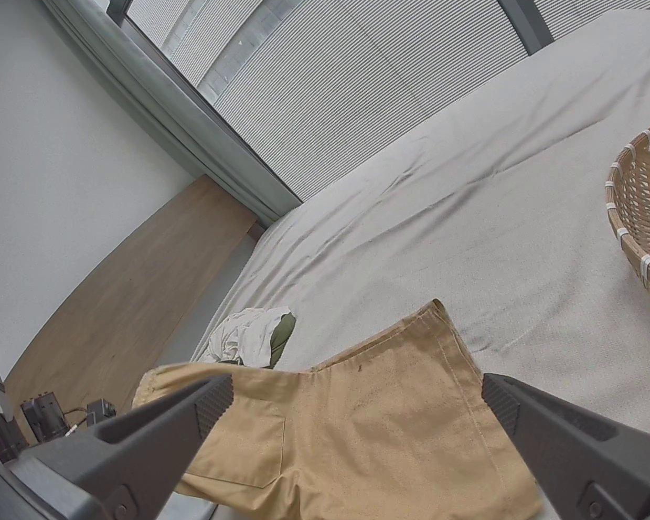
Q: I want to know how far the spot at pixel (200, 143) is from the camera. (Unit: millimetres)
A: 1251 mm from the camera.
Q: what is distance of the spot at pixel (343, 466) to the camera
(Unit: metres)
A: The spot at pixel (343, 466) sits about 0.259 m away.
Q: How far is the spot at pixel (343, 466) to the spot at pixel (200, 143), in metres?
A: Best guess: 1.433 m.
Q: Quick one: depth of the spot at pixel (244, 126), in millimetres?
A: 1324 mm, roughly.
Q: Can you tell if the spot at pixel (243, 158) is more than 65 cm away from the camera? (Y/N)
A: Y.
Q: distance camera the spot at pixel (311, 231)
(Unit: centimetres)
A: About 93.0 cm from the camera.
